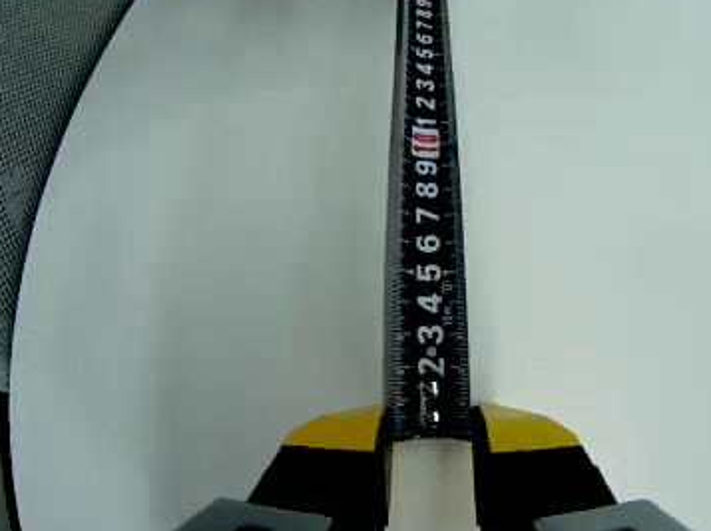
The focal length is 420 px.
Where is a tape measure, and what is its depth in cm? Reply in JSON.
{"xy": [429, 362], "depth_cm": 11.3}
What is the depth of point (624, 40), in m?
0.19
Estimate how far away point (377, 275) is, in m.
0.15
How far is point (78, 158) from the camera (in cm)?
17.9
